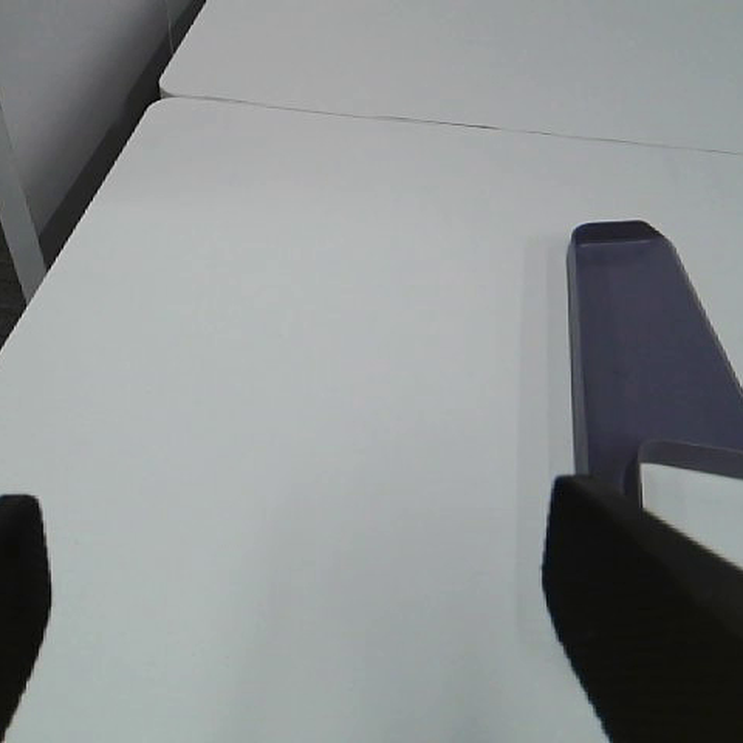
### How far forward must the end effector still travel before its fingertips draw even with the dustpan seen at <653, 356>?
Approximately 33.8 cm.

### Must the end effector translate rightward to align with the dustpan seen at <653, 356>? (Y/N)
Y.

